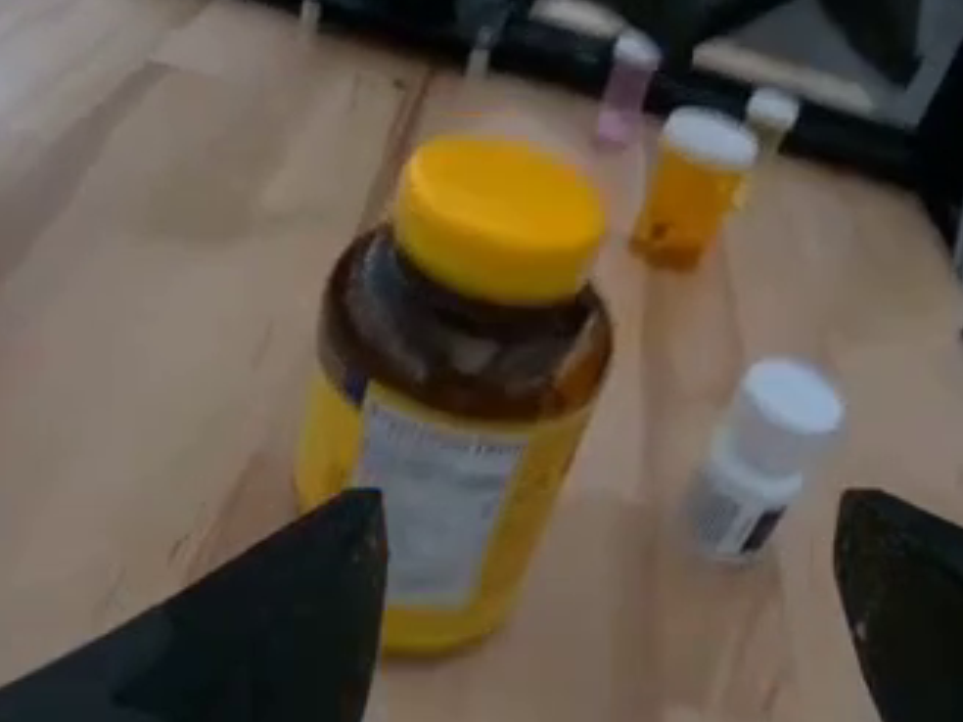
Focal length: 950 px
Scanning upward from the bottom edge of the image, which of the white cap @ 700,133 or the small white bottle @ 779,427 do you hit first?
the small white bottle
If the photo were flipped horizontally, which side would the small white bottle @ 779,427 be on, right or left?
left
First claim: the small white bottle @ 779,427 is nearer the camera than the white cap @ 700,133. Second claim: the white cap @ 700,133 is nearer the camera than the small white bottle @ 779,427. Which is false, the first claim or the second claim?
the second claim
With the picture turned half a revolution, where would the gripper lie relative to the small white bottle @ 779,427, left or right?
right
Suppose a cable pulls the small white bottle @ 779,427 and the white cap @ 700,133 toward the lens at the same speed. Does the white cap @ 700,133 arrive first?
no
